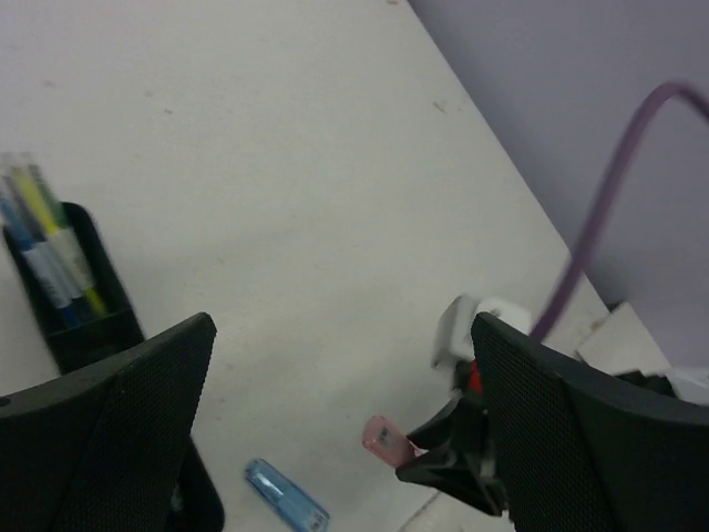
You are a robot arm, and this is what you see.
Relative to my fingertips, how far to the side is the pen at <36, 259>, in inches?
About 8 in to the left.

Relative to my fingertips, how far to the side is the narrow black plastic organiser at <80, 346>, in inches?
About 7 in to the left.

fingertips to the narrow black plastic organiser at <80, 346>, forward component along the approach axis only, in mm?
71 mm along the approach axis.

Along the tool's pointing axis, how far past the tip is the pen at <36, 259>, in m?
About 0.11 m, forward only.

